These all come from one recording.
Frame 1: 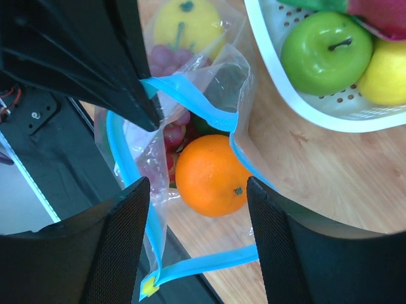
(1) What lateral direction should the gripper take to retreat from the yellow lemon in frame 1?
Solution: Left
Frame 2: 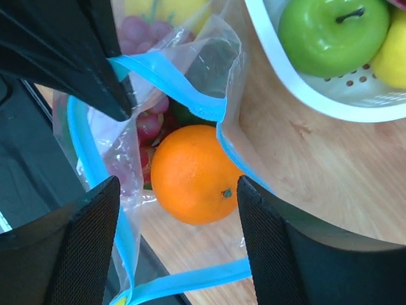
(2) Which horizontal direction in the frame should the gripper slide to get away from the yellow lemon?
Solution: Left
